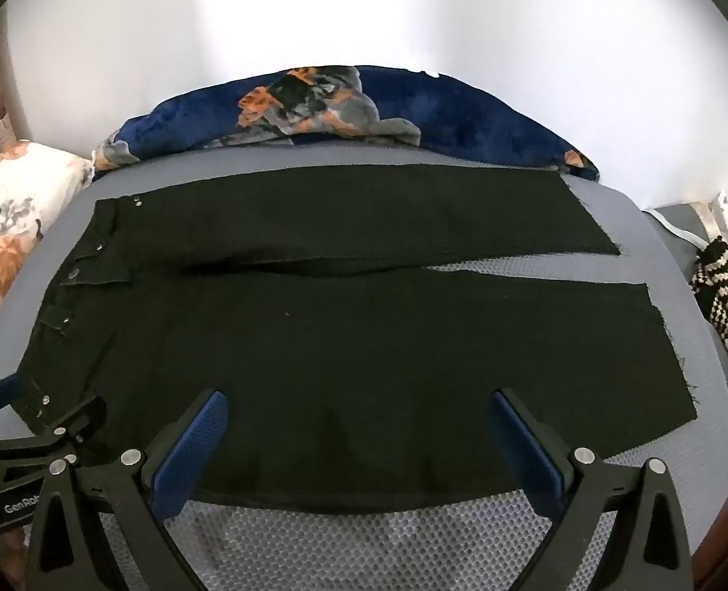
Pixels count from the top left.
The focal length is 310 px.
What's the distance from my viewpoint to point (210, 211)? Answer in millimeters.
around 336mm
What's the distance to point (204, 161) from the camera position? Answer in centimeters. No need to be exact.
around 44cm
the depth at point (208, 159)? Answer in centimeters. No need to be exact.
around 44cm
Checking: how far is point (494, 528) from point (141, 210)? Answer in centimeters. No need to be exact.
around 53cm
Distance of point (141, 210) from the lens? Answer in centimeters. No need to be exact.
around 35cm
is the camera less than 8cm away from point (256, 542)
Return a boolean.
false
